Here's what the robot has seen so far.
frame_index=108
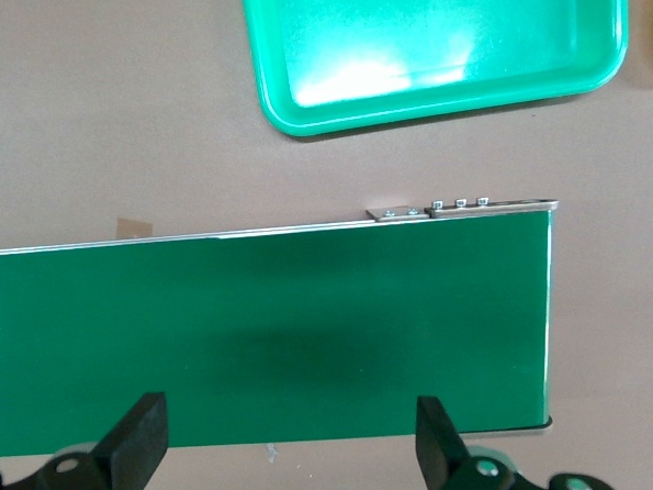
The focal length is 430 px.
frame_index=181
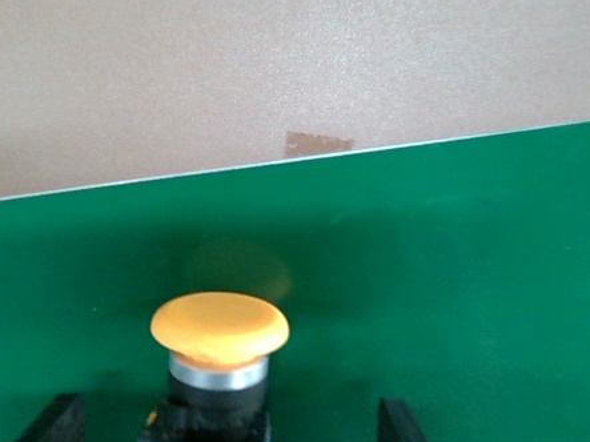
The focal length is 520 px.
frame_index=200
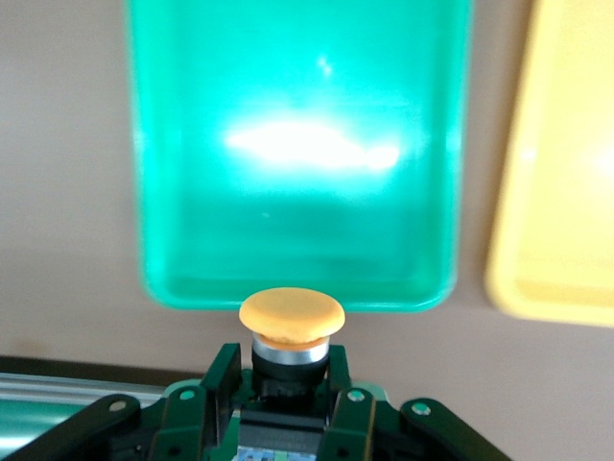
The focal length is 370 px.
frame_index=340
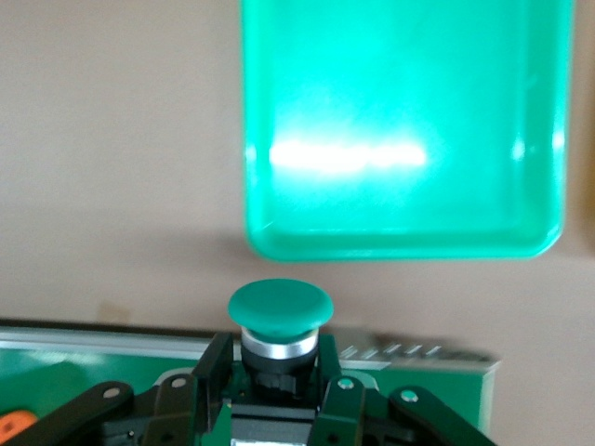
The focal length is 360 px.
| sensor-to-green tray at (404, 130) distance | 0.30m |
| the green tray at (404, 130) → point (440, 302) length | 0.15m |
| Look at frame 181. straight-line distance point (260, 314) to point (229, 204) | 0.04m |
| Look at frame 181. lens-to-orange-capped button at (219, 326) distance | 0.15m |
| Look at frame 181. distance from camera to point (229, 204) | 0.16m |
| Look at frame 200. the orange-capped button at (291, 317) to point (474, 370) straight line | 0.28m |
